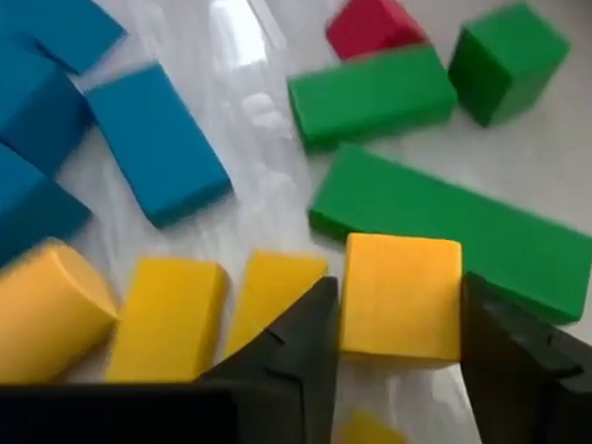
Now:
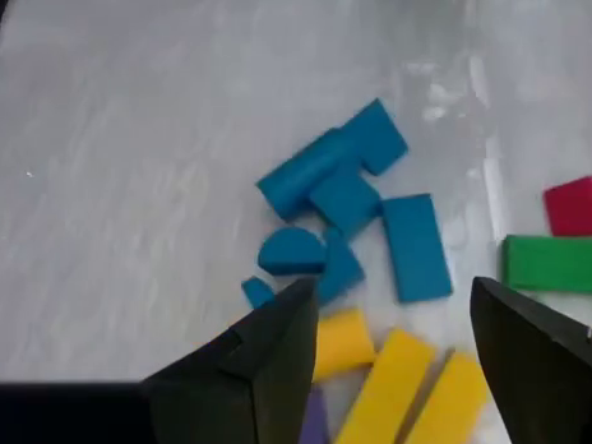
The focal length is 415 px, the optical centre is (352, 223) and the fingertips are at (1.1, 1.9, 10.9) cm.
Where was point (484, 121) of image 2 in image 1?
out of view
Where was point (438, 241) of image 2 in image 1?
[186, 118]
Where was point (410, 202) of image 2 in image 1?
[131, 83]
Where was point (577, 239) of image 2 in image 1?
[374, 56]
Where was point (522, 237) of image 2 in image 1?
[304, 76]
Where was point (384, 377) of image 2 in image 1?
[145, 325]
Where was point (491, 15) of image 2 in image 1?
out of view
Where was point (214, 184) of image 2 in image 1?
out of view
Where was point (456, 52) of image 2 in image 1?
out of view
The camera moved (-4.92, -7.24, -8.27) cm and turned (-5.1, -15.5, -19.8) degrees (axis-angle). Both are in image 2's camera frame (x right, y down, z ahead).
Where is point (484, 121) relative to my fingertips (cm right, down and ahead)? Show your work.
Match in image 1: out of view, so can't triangulate
Depth by eye: about 27.1 cm
Right of the camera = (x - centre x) * depth / focal length = (484 - 352) * 27.1 / 415 = 8.6 cm
Down from the camera = (y - centre y) * depth / focal length = (121 - 223) * 27.1 / 415 = -6.7 cm
Offset = (right, down, depth) - fingertips = (8.6, -6.7, 27.1) - (1.1, 1.9, 10.9) = (7.5, -8.6, 16.2) cm
Would closing now pinch that exact spot? no
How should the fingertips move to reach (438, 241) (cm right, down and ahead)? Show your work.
Match in image 1: (186, 118)
Lens distortion: small
Without the rotation = (186, 118) rotated by (5.1, 15.5, 19.8) degrees = (350, 55)
Disparity in y = 55 - 241 = -186 px
Pixels from centre = 55 - 223 = -168 px
Depth = (focal length * move down - pixels from centre * move ahead) / disparity = (415 * (-7.24) - (-168) * (-8.27)) / (-186) = (-3004.6 - 1389.36) / (-186) = -4393.96 / (-186) = 23.6 cm
Right of the camera = (x - centre x) * depth / focal length = (438 - 352) * 23.6 / 415 = 4.9 cm
Down from the camera = (y - centre y) * depth / focal length = (241 - 223) * 23.6 / 415 = 1.0 cm
Offset = (right, down, depth) - fingertips = (4.9, 1.0, 23.6) - (1.1, 1.9, 10.9) = (3.8, -0.9, 12.7) cm
Would closing now pinch that exact spot? no
